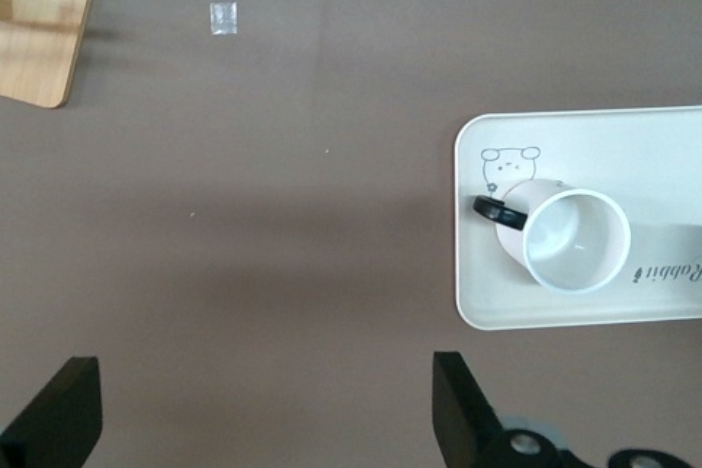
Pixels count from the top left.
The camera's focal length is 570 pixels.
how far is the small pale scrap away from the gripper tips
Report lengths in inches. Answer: 16.8
